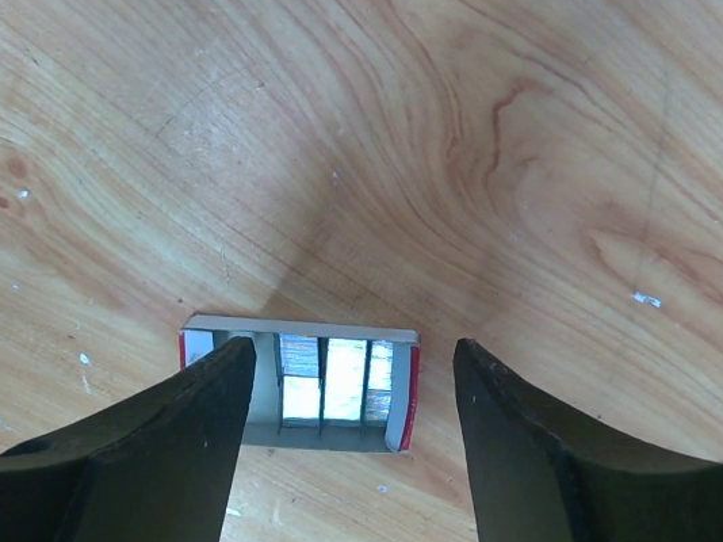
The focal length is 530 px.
From where the picture was taken, pixel (x=416, y=68) is about 0.13 m away.
Looking through the camera, pixel (x=180, y=2) is about 0.13 m away.
The picture puts pixel (x=530, y=118) at a depth of 0.14 m.
The distance from the camera to pixel (x=291, y=213) is 0.15 m.
The distance from the camera to pixel (x=532, y=69) comes out to 0.13 m.
In camera coordinates, pixel (x=313, y=251) has a depth of 0.15 m.
As the crow flies, pixel (x=416, y=68) to pixel (x=291, y=213) is 0.05 m.
